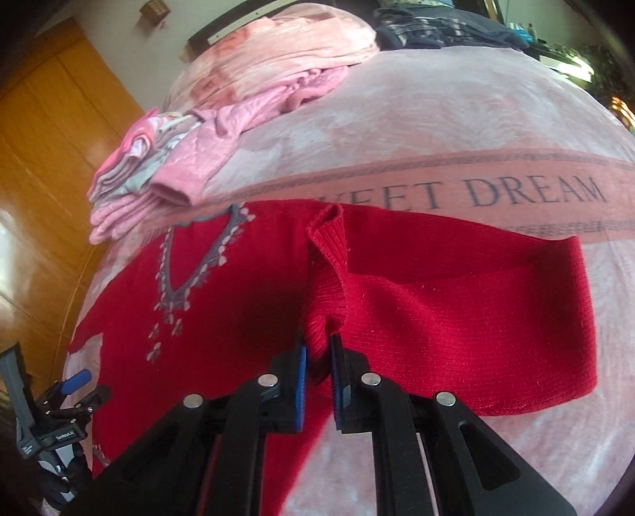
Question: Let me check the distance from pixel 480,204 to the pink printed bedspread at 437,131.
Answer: 5.9 in.

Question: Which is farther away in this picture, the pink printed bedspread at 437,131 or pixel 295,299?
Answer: The pink printed bedspread at 437,131.

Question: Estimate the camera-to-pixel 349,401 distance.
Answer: 2.8 in.

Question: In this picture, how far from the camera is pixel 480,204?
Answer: 7.3 in.

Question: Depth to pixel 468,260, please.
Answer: 6.3 in.

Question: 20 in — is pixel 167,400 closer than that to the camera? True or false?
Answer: True.

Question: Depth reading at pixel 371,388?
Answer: 2.8 in.

